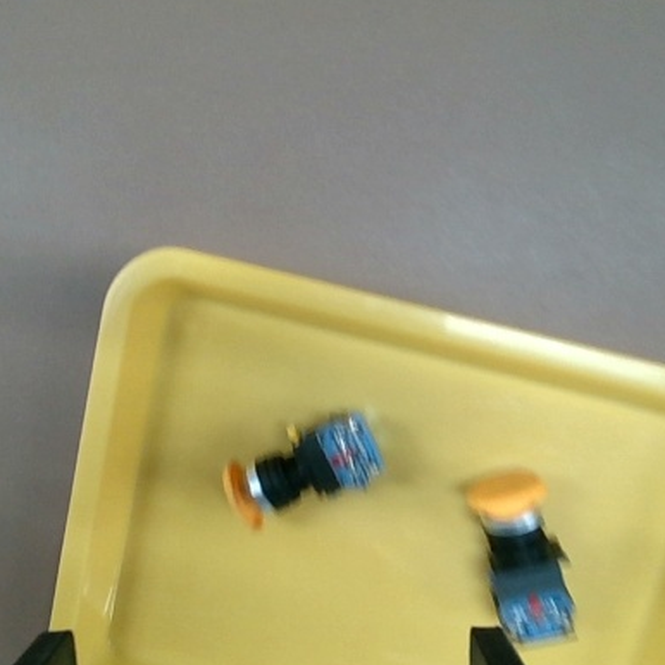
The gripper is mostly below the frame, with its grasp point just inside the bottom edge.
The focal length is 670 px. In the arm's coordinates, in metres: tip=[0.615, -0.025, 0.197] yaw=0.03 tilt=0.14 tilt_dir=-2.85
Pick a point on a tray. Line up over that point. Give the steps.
Tray: pixel (159, 326)
Where the gripper would land: (337, 467)
Error right in the image ~ -0.095 m
Error up in the image ~ 0.068 m
Image right, in the arm's axes = (cos(yaw), sin(yaw)) = (cos(0.03), sin(0.03)) = (1.000, 0.030)
Image up, in the arm's axes = (-sin(yaw), cos(yaw)) = (-0.030, 1.000)
Move = error right * image right + error up * image up = -0.095 * (1.000, 0.030) + 0.068 * (-0.030, 1.000) = (-0.097, 0.065) m
Goal = tip + move = (0.615, -0.025) + (-0.097, 0.065) = (0.518, 0.040) m
Length of the move = sqrt((-0.097)**2 + 0.065**2) = 0.117 m
Lined up before moving (within 0.02 m)? 0.117 >= 0.02, so no
